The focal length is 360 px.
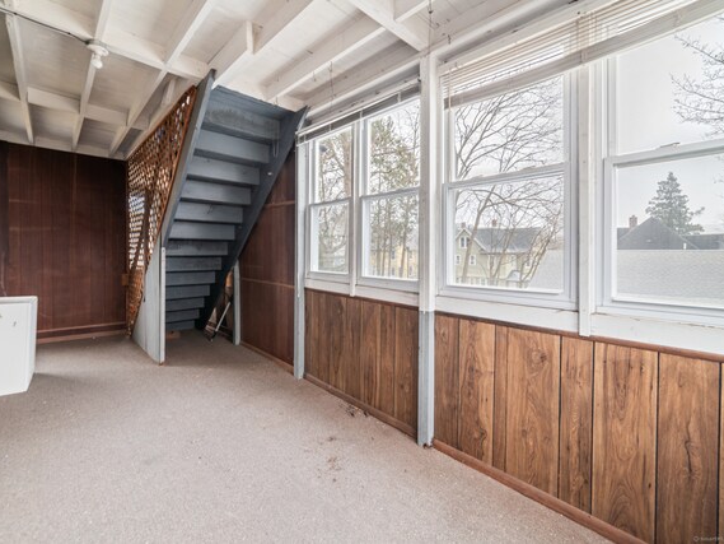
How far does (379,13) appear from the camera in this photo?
1.95m

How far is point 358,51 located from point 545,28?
4.02 ft

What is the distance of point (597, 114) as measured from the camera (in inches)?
65.6

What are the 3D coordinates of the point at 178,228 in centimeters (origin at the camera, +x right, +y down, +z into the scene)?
(-189, -45, 371)

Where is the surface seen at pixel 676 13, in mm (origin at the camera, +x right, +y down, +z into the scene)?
(1225, -1008, 1443)

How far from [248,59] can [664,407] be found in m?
2.92

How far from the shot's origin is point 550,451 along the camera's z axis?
5.93ft

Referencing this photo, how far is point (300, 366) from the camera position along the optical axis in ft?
11.3

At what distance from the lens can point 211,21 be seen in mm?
2284

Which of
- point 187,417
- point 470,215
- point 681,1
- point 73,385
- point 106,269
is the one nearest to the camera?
point 681,1

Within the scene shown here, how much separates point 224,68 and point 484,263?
2.23m

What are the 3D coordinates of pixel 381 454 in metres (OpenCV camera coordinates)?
(0.11, 1.10, 2.20)

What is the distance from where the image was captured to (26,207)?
4.48 metres

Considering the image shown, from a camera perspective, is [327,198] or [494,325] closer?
[494,325]

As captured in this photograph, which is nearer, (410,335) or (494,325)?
(494,325)

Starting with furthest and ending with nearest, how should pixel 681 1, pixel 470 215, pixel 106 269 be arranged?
pixel 106 269
pixel 470 215
pixel 681 1

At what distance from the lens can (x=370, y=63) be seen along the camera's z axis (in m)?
2.62

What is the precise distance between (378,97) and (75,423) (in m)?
3.09

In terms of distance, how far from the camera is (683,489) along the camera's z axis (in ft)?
4.76

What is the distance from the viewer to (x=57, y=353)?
411 cm

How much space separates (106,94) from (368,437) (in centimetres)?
385

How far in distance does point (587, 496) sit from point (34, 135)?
21.0 feet

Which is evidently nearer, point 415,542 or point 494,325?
point 415,542
